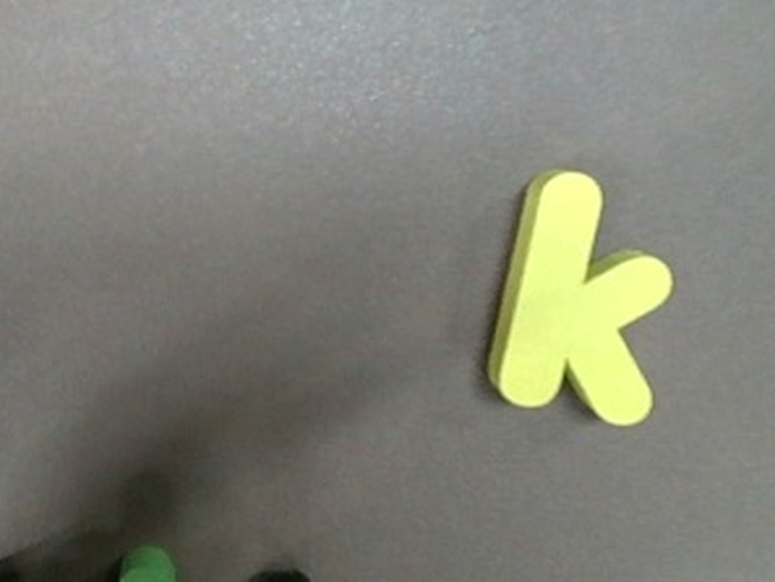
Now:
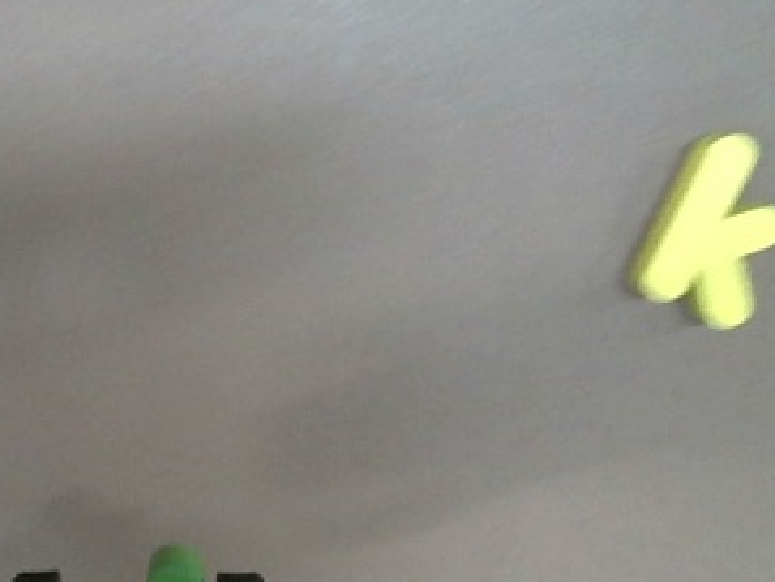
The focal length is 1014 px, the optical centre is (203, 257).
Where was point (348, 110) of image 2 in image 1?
[65, 250]
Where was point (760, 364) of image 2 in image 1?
[694, 454]
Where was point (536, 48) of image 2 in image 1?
[284, 116]
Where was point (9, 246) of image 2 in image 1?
out of view
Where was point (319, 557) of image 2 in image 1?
out of view
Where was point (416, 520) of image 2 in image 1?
out of view
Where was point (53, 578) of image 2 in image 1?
on the gripper
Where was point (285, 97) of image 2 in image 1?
out of view
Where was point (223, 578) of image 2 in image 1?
on the gripper
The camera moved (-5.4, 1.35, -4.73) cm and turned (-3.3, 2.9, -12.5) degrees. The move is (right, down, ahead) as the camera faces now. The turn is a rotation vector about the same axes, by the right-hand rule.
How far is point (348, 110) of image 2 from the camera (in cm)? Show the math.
Same point in image 1: (65, 250)
Lens distortion: small
With the camera's turn undone = (65, 250) rotated by (3.3, -2.9, 12.5) degrees = (23, 156)
Parallax in x = 23 - 348 = -325 px
Pixels from centre = 23 - 203 = -180 px
Depth = (focal length * move right - pixels from centre * move ahead) / parallax = (1014 * (-5.4) - (-180) * (-4.73)) / (-325) = (-5475.6 - 851.4) / (-325) = -6327 / (-325) = 19.5 cm
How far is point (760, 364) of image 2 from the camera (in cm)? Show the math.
Same point in image 1: (694, 454)
Lens distortion: small
With the camera's turn undone = (694, 454) rotated by (3.3, -2.9, 12.5) degrees = (581, 483)
Parallax in x = 581 - 760 = -179 px
Pixels from centre = 581 - 203 = 378 px
Depth = (focal length * move right - pixels from centre * move ahead) / parallax = (1014 * (-5.4) - 378 * (-4.73)) / (-179) = (-5475.6 - (-1787.94)) / (-179) = -3687.66 / (-179) = 20.6 cm
